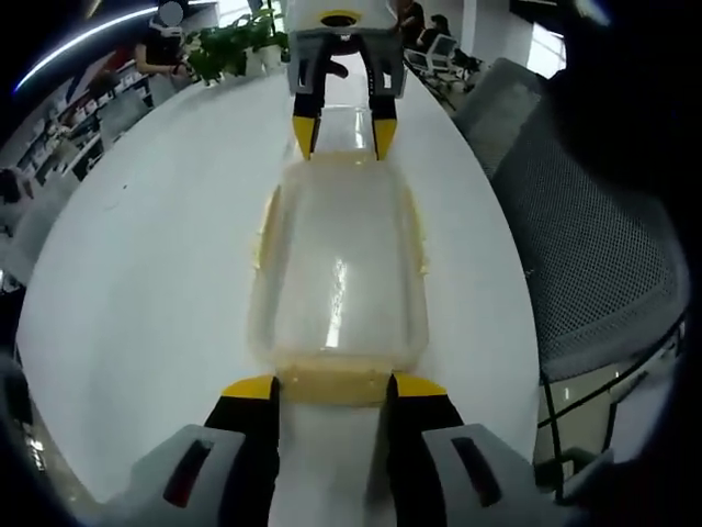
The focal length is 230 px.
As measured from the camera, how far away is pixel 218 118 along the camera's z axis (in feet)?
1.18

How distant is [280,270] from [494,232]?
189 millimetres

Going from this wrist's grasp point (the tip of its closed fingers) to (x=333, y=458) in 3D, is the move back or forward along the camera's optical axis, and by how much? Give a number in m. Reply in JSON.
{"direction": "back", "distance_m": 0.022}

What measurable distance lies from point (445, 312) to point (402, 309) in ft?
0.13

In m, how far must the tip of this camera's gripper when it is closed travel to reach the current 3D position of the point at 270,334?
0.04

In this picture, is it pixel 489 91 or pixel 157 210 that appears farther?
pixel 489 91

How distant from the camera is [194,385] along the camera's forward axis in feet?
0.41

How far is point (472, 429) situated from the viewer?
54 millimetres

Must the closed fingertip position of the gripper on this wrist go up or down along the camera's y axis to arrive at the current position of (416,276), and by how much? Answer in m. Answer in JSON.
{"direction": "up", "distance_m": 0.044}

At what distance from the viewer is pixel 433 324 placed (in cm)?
14.4

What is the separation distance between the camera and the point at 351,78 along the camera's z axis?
452 mm

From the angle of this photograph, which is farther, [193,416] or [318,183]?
[318,183]

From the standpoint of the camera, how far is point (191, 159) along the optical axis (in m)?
0.27

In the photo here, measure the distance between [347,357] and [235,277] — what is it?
106 mm

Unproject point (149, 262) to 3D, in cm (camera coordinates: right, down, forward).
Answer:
(-19.9, -0.3, 17.9)

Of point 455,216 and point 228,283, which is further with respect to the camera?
point 455,216

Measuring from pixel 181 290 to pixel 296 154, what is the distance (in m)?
0.19

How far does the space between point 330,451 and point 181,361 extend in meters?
0.12

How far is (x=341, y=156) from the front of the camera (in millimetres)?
209

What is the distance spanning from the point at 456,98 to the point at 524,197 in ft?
12.00

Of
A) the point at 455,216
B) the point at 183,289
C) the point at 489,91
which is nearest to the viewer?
the point at 183,289

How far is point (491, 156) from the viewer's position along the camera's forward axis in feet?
0.88

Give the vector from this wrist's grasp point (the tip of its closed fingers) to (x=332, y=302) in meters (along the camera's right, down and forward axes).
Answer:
(-0.003, -0.029, 0.013)

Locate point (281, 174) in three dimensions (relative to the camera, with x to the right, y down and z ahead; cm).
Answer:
(-6.6, -9.8, 22.9)

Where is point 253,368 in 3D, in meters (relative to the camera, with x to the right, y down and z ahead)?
(-0.057, 0.065, 0.130)

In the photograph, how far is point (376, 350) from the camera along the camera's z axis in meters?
0.12

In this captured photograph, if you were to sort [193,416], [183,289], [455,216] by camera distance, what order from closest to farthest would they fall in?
[193,416] < [183,289] < [455,216]
